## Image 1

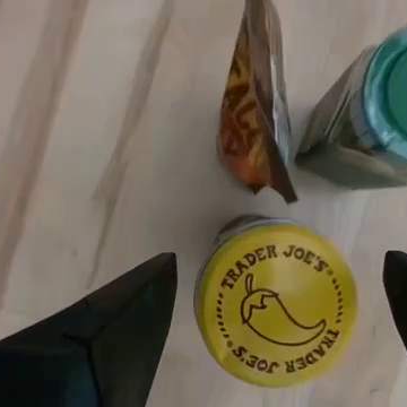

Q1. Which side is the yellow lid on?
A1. Right

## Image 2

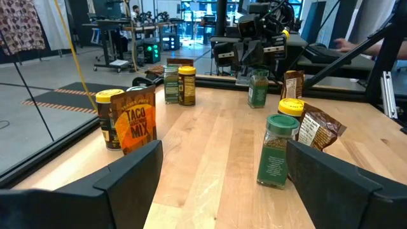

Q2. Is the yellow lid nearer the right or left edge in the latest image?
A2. Right

